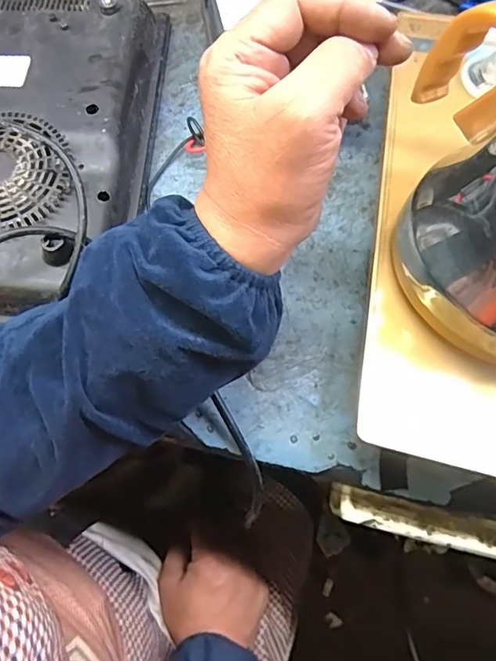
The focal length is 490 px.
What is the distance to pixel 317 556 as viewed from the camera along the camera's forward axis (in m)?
1.119

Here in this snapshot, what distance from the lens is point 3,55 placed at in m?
0.383

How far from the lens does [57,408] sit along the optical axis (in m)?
0.255

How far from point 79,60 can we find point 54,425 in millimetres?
318

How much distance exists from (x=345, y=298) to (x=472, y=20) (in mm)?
200

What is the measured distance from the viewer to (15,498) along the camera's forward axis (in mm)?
280

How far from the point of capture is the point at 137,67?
1.337 feet

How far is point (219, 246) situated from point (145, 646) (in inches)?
15.32

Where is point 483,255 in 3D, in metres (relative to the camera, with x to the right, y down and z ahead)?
(0.129, -0.047, 0.301)

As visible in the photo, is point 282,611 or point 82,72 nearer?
point 82,72

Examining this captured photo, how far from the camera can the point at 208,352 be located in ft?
0.817

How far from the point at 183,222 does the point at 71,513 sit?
38.9 cm

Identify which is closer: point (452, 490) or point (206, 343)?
point (206, 343)

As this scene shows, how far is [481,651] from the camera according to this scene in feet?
3.671

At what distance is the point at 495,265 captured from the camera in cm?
29.9

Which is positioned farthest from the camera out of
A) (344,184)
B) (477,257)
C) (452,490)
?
(344,184)

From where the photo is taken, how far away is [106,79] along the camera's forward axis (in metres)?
0.382

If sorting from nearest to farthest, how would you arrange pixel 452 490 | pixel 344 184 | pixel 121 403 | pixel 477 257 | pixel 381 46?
1. pixel 381 46
2. pixel 121 403
3. pixel 477 257
4. pixel 452 490
5. pixel 344 184

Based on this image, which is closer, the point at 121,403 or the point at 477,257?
the point at 121,403

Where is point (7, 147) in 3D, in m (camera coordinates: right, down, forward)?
(-0.194, -0.147, 0.353)

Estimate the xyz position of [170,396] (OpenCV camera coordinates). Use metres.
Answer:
(-0.044, 0.033, 0.273)

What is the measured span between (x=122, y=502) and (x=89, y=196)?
0.396 m

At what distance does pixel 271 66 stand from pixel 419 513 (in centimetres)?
31.4
